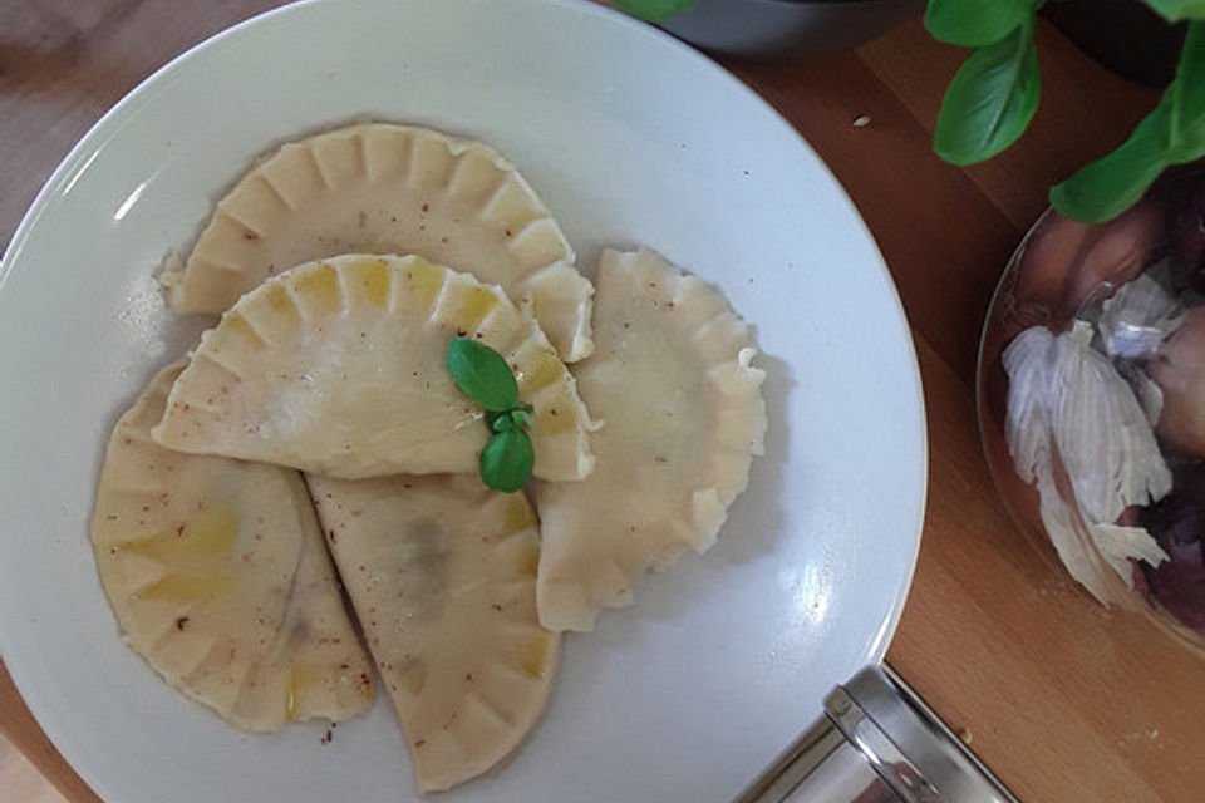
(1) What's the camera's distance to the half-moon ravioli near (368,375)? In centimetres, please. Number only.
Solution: 53.5
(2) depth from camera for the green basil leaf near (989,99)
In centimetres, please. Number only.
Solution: 47.0
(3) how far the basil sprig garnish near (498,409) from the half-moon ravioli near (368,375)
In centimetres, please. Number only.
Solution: 3.7
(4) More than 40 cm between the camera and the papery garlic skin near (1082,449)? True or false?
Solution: True.
